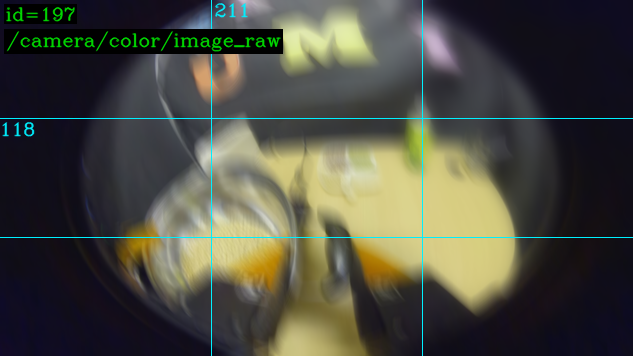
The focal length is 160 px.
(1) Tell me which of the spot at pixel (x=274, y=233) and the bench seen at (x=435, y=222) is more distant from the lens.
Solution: The bench seen at (x=435, y=222)
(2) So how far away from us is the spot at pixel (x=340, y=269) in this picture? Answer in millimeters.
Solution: Approximately 94mm
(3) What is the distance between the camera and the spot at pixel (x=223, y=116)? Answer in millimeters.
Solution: Approximately 631mm
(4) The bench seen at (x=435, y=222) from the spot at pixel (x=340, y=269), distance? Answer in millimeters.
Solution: Approximately 291mm
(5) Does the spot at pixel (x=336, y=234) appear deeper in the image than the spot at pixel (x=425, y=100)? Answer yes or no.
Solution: No
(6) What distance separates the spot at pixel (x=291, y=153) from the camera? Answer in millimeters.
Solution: Approximately 592mm
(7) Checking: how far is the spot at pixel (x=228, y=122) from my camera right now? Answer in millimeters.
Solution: Approximately 660mm
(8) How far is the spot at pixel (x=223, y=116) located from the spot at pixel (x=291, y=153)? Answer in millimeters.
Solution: Approximately 447mm
